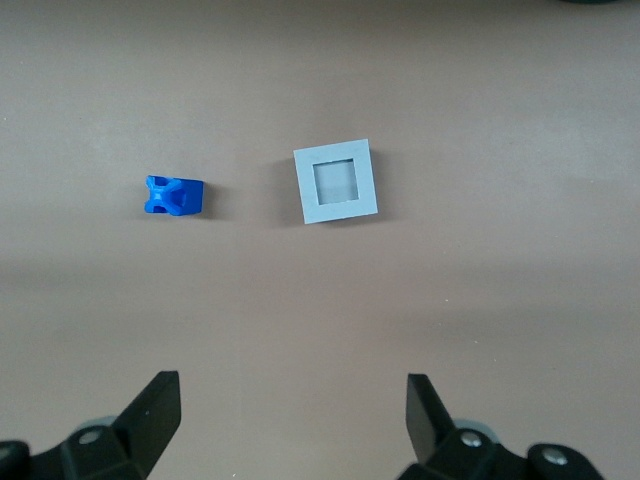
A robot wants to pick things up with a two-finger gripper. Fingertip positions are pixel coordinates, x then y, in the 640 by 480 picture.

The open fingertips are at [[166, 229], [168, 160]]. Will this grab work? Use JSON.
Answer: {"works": true}

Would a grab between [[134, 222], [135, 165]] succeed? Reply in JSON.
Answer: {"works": false, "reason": "misses"}

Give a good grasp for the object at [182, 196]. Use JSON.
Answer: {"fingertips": [[147, 216], [191, 176]]}

